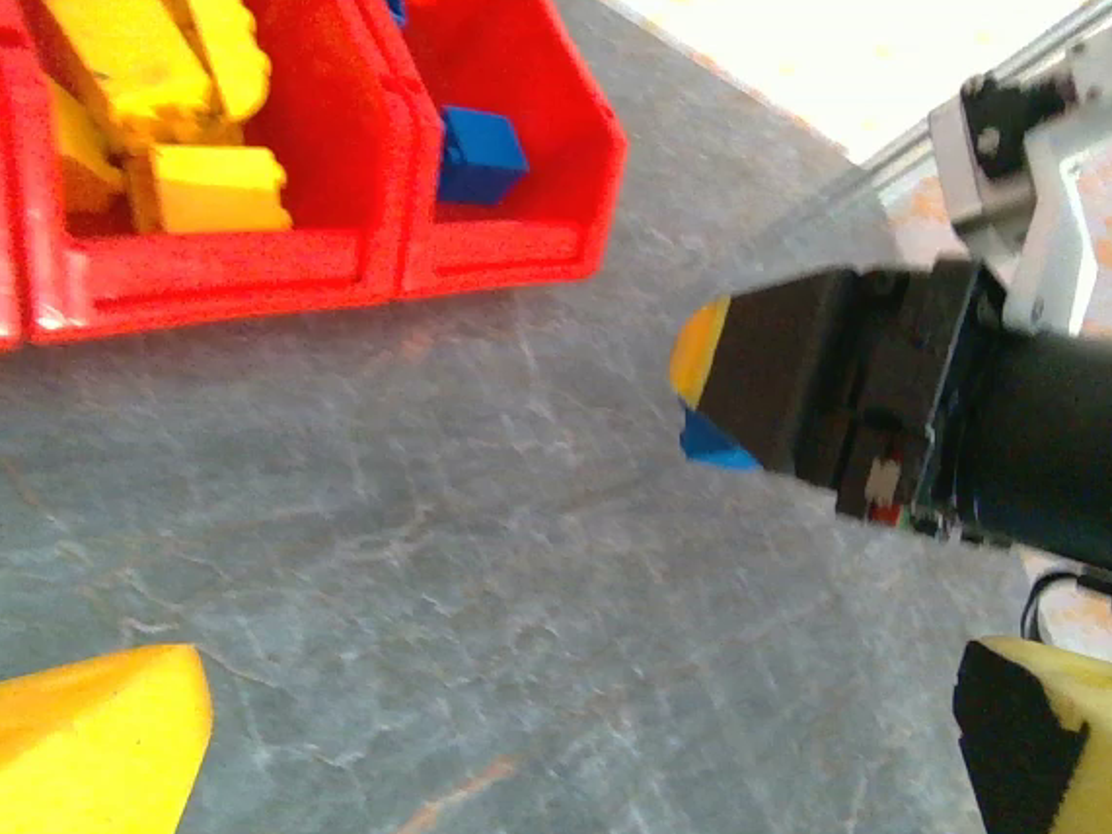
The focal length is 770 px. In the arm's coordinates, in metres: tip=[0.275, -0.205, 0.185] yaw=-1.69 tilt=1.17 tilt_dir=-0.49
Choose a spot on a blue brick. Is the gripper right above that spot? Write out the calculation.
Blue brick: pixel (483, 156)
Spot straight below the gripper: (167, 797)
Error right in the picture ≈ 0.055 m
Error up in the picture ≈ 0.264 m
Picture right, in the arm's axes = (cos(yaw), sin(yaw)) = (cos(-1.69), sin(-1.69)) = (-0.119, -0.993)
Picture up, in the arm's axes = (-sin(yaw), cos(yaw)) = (0.993, -0.119)
Move = error right × picture right + error up × picture up = 0.055 × (-0.119, -0.993) + 0.264 × (0.993, -0.119) = (0.256, -0.086) m
Goal = tip + move = (0.275, -0.205) + (0.256, -0.086) = (0.531, -0.291) m
Length of the move = √(0.256² + (-0.086)²) = 0.270 m
Lined up (within 0.02 m)? 0.270 ≥ 0.02, so no
